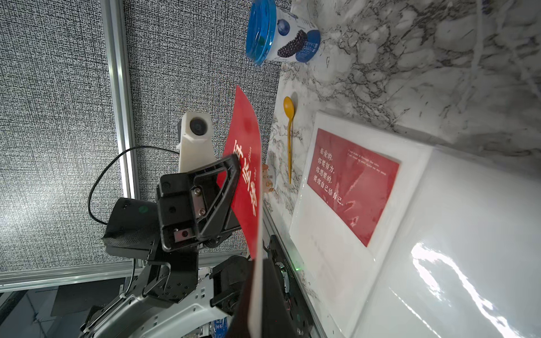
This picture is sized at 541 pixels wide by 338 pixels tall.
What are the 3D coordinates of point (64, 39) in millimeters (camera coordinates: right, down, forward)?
(-436, -256, 413)

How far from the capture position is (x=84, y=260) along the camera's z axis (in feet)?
2.04

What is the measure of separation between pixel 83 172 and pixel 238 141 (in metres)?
0.60

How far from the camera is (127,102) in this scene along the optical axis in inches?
18.53

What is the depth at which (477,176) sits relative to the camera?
116mm

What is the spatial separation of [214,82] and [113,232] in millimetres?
432

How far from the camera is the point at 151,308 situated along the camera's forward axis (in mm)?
297

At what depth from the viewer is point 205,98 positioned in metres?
0.54

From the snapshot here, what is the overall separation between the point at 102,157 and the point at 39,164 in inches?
5.61

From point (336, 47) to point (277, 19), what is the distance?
10.0cm

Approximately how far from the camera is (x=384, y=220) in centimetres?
19.1

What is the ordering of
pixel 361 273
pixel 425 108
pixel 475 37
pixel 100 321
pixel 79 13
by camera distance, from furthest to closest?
pixel 79 13, pixel 100 321, pixel 361 273, pixel 425 108, pixel 475 37

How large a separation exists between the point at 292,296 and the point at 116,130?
0.55 metres

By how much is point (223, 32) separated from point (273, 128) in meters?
0.26

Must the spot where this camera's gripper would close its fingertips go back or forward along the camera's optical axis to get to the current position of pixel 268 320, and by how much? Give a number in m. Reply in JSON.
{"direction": "back", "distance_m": 0.035}

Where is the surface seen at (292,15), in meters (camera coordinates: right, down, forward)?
(0.047, -0.227, 0.309)

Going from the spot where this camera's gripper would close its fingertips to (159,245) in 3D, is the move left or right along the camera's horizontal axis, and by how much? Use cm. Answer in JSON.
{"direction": "left", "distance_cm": 12.5}

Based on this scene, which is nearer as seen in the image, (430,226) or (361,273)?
(430,226)

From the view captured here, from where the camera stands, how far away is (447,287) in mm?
133

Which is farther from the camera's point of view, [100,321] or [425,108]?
[100,321]

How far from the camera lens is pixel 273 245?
47.6cm

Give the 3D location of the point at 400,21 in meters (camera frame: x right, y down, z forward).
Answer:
(0.142, -0.136, 0.194)

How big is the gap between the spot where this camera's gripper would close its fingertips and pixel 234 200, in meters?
0.07

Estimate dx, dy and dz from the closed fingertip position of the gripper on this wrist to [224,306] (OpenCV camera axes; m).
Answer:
(-0.069, 0.187, 0.243)

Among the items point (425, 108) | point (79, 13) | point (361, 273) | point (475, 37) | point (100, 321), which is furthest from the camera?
point (79, 13)

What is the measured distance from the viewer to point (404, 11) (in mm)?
191
